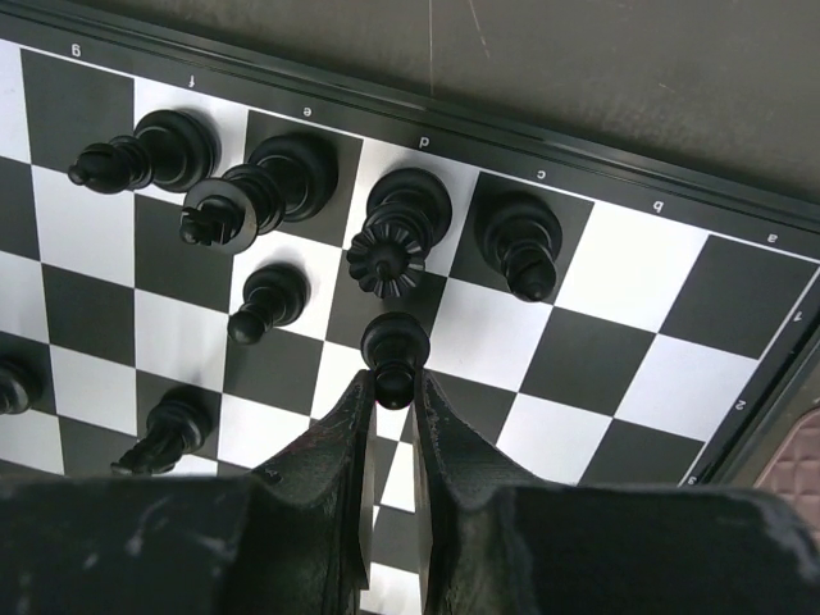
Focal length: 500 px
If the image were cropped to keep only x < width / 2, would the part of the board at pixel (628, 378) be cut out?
Yes.
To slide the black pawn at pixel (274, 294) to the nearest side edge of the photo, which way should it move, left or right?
Left.
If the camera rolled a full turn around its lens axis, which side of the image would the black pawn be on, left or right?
Left.
